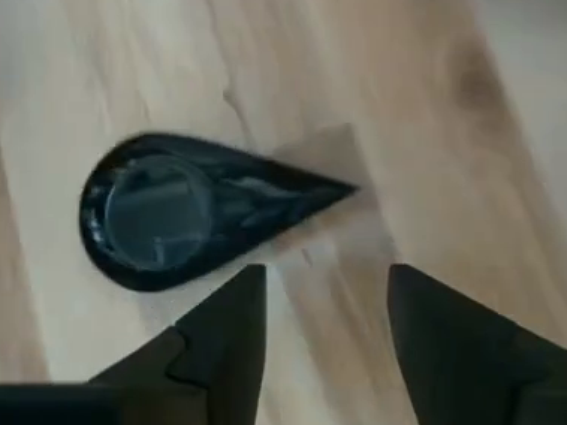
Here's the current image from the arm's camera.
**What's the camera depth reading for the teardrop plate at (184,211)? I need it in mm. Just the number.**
151

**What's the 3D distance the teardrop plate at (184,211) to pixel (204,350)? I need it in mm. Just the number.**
88

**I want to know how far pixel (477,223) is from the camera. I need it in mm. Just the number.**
136

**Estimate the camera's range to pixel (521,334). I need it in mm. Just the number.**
72

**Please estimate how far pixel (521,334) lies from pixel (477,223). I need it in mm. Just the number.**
68

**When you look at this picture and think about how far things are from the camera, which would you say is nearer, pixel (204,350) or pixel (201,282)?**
pixel (204,350)

